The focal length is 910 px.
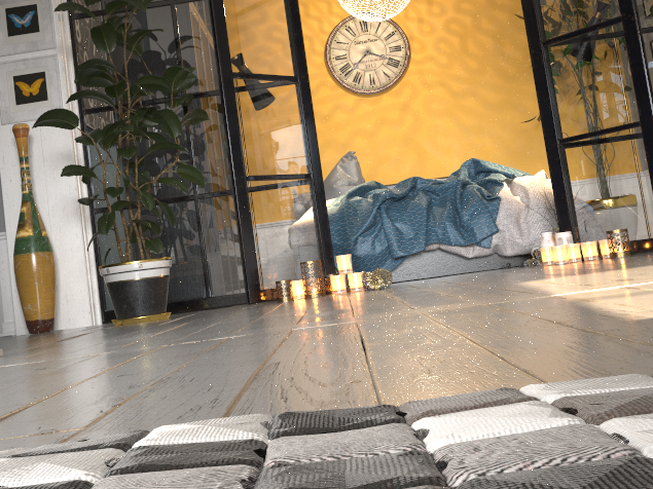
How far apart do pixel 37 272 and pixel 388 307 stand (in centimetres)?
258

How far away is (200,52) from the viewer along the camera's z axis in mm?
5138

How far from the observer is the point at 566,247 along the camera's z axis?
188 inches

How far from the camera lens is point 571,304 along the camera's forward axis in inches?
73.8

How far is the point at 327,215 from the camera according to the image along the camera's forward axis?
5.10 meters

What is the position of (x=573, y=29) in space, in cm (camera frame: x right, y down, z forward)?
(133, -117, 493)

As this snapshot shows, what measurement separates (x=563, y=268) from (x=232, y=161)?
1700mm

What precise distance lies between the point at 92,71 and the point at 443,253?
2348 millimetres

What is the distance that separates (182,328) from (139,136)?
64.5 inches

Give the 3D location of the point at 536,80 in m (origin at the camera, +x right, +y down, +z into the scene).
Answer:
(1.17, -0.92, 5.11)

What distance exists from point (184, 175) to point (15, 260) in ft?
3.26

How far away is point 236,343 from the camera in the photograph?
199cm

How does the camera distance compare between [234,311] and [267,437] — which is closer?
[267,437]

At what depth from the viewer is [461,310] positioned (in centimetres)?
214

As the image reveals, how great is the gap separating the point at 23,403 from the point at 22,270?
3561 millimetres

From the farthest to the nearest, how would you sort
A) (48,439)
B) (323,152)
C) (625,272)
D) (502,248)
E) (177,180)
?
(323,152)
(502,248)
(177,180)
(625,272)
(48,439)

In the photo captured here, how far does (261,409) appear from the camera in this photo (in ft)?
3.13

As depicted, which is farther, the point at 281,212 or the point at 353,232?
the point at 353,232

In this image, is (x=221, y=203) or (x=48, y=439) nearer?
(x=48, y=439)

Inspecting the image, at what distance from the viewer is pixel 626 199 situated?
481 cm

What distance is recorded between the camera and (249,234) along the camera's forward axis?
468 centimetres

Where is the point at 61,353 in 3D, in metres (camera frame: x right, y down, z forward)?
(-0.74, 0.30, 2.52)

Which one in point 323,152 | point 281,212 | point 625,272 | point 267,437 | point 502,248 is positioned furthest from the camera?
point 323,152
